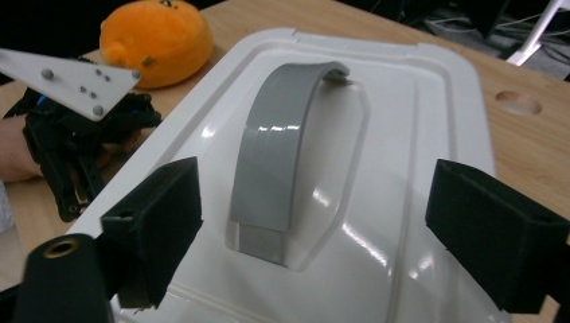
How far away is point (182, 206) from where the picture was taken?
0.081m

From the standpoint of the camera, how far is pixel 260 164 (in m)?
0.111

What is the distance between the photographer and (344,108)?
168 millimetres

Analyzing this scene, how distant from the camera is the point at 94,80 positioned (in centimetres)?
22.1

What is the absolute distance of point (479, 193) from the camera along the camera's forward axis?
7.5 cm

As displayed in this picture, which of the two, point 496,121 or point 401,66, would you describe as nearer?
point 401,66

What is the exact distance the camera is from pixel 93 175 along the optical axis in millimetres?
241

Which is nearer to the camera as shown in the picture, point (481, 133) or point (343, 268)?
point (343, 268)

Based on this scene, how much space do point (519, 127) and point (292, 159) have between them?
35.3 cm

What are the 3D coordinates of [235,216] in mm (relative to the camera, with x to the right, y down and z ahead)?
(-19, 21, 114)

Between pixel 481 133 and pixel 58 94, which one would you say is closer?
pixel 481 133

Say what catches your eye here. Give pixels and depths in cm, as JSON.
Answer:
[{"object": "grey handle", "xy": [278, 158], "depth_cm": 10.9}]

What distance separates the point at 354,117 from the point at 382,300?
0.095m

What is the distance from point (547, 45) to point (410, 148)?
2123 mm

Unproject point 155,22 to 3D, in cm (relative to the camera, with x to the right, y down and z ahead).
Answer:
(-15.8, -16.9, 35.4)

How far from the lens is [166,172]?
8.2cm

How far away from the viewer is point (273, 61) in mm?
216
